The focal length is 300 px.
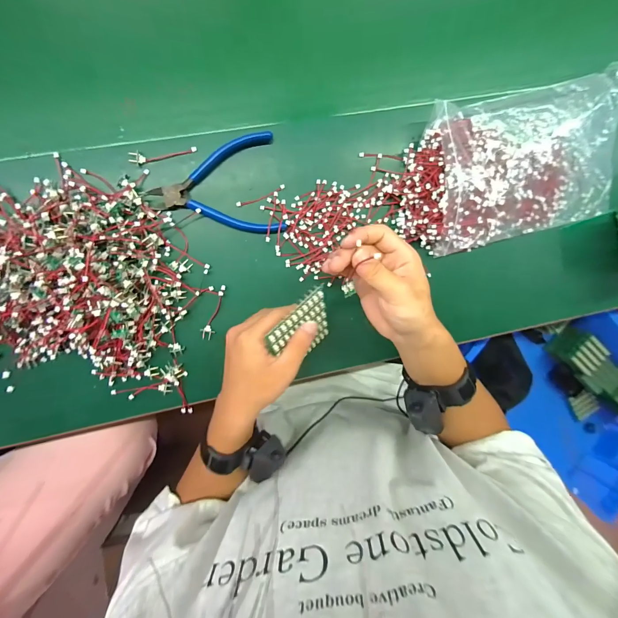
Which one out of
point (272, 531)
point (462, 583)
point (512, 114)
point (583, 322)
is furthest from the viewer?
point (583, 322)

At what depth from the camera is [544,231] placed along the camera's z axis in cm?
38.9

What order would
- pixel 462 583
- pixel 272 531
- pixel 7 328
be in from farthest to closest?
pixel 7 328
pixel 272 531
pixel 462 583

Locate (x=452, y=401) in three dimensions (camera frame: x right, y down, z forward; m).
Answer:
(0.160, 0.104, 0.336)

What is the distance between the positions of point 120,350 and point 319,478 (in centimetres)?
25.4

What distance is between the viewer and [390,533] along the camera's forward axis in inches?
9.20

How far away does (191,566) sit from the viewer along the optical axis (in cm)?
25.8

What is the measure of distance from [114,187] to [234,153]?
13.1cm

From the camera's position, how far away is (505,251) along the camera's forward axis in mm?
407

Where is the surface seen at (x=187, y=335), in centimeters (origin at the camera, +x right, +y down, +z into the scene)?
(-14.2, 3.1, 35.0)

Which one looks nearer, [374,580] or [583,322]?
[374,580]

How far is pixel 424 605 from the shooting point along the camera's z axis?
0.632ft

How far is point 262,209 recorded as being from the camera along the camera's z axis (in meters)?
0.342

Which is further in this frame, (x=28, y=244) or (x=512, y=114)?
(x=512, y=114)

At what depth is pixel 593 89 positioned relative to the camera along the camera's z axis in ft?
1.101

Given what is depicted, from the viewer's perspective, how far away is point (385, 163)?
1.166ft

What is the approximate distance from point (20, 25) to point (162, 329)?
4.131ft

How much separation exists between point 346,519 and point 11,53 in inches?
61.89

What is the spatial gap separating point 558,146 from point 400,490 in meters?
0.441

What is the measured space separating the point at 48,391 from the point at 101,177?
9.72 inches

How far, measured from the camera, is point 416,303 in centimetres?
27.1

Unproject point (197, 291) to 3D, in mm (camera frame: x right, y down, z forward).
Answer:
(-126, -20, 341)

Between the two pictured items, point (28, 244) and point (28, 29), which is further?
point (28, 29)
